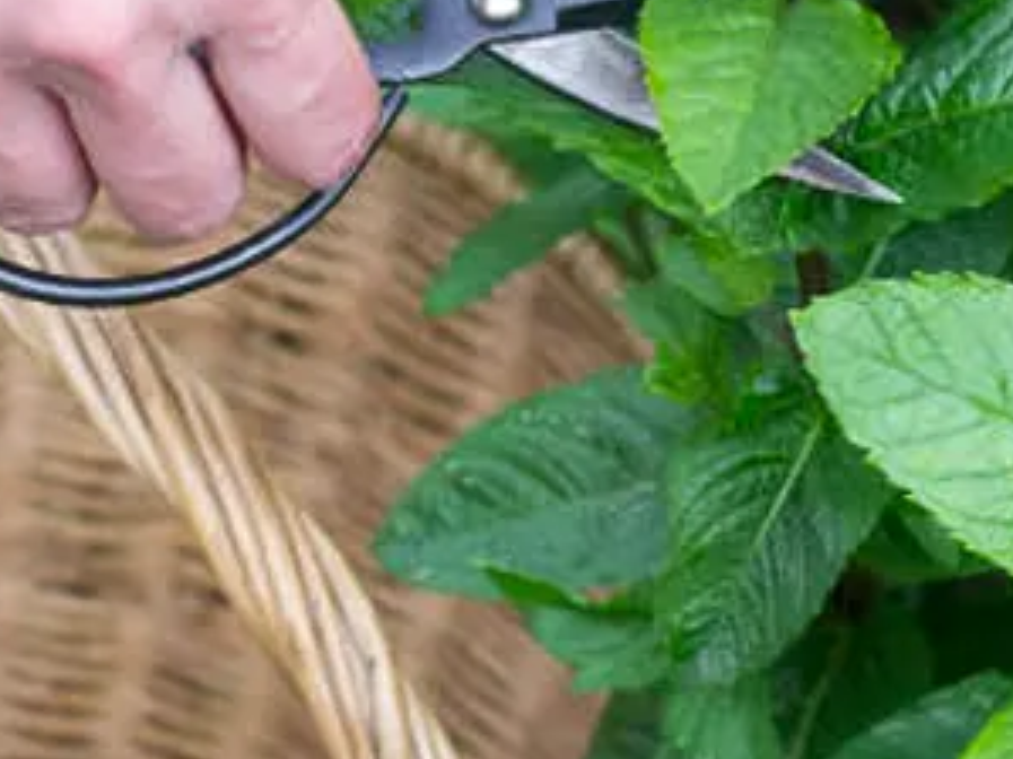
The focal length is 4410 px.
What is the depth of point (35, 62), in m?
0.56
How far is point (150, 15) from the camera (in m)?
0.56
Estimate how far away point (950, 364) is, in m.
0.56
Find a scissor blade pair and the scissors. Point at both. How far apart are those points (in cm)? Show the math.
Scissor blade pair: pixel (635, 103), depth ≈ 62.0 cm
Scissors: pixel (442, 35), depth ≈ 62.3 cm
Offset in the image plane ≈ 2.9 cm
Depth offset = 62.3 - 62.0 = 0.3 cm
Distance = √(offset in the image plane² + depth offset²) = √(2.9² + 0.3²) = 2.9 cm
